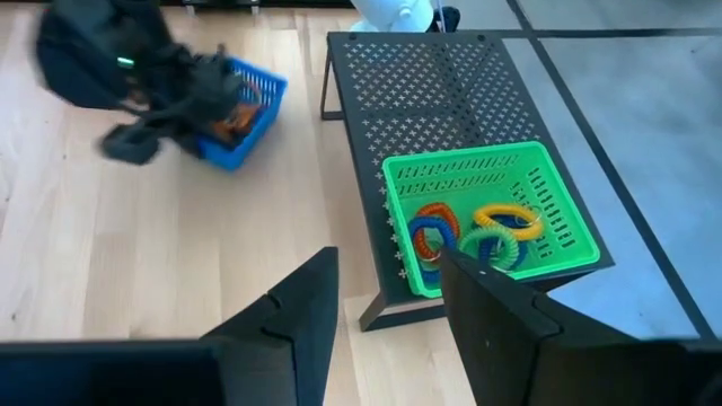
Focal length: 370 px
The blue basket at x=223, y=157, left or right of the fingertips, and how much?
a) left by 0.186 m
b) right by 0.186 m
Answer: a
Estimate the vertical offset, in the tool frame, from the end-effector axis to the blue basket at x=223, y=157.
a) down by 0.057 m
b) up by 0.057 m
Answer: a
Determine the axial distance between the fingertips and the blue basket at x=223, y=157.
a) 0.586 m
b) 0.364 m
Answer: b
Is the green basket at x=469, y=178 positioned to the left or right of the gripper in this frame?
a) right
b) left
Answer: a
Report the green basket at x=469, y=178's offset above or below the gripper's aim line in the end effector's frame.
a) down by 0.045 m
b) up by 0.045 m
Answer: a
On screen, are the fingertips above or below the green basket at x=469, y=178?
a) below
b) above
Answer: a
